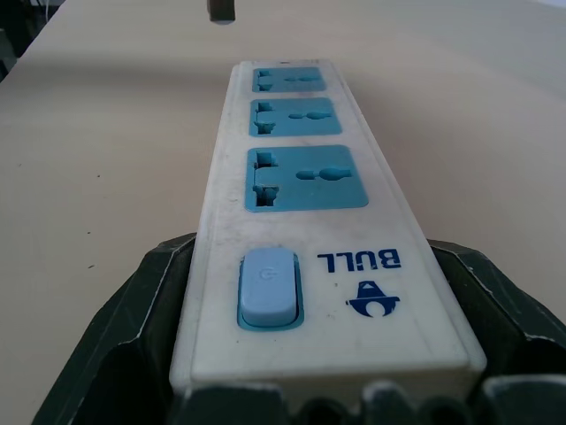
Question: Check whether the distance from the camera to the strip seen at (296,186) is below 6 centimetres. If it isn't there, say 'unknown'.
Answer: No

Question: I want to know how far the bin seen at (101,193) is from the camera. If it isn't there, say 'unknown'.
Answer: unknown

Question: Find the distance between the surface at (234,213) and the surface at (409,297).
Answer: Roughly 4.4 centimetres.

